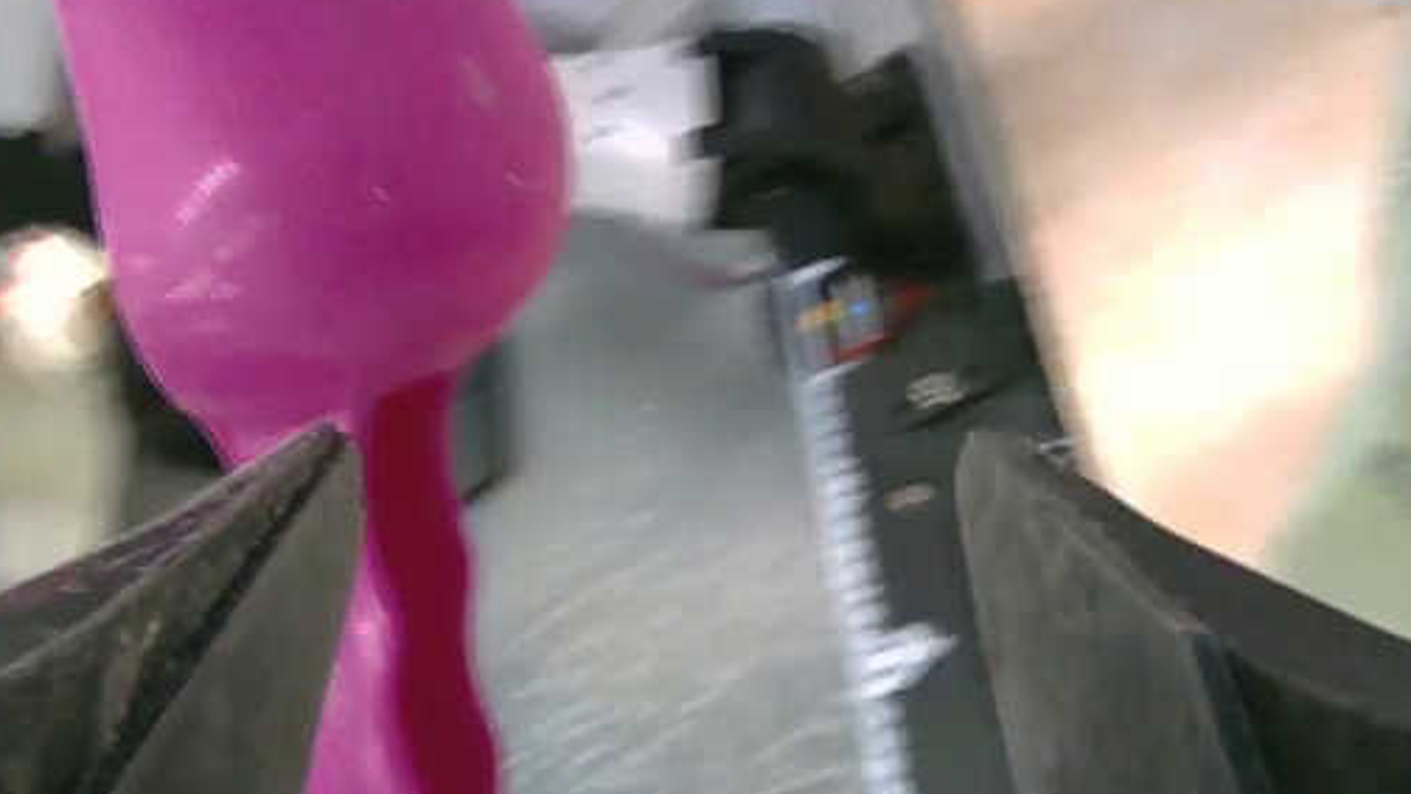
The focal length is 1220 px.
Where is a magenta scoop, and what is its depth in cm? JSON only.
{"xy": [321, 108], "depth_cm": 13.6}
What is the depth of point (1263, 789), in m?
0.073
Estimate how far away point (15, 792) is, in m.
0.069
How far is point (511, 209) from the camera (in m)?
0.144
